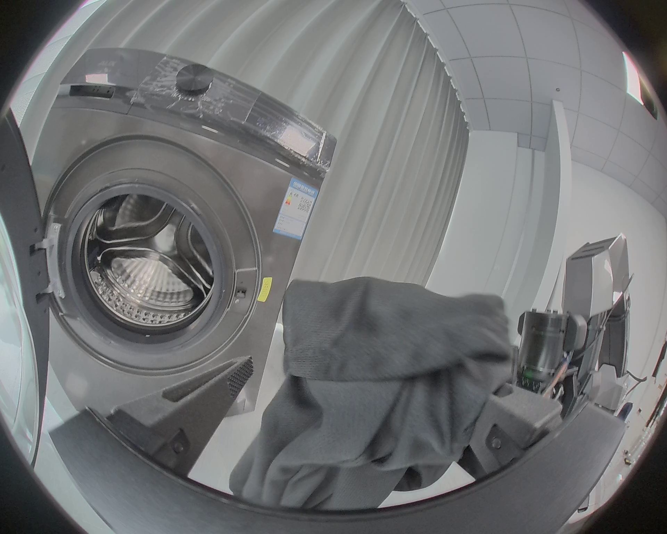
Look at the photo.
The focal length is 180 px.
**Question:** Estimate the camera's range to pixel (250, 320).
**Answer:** I'd estimate 0.364 meters.

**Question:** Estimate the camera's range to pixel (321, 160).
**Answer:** I'd estimate 0.324 meters.

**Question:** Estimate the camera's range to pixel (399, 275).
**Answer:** I'd estimate 1.623 meters.

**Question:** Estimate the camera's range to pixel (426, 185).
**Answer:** I'd estimate 1.410 meters.

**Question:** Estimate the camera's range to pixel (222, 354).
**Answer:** I'd estimate 0.344 meters.

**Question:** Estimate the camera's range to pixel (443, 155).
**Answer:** I'd estimate 1.470 meters.

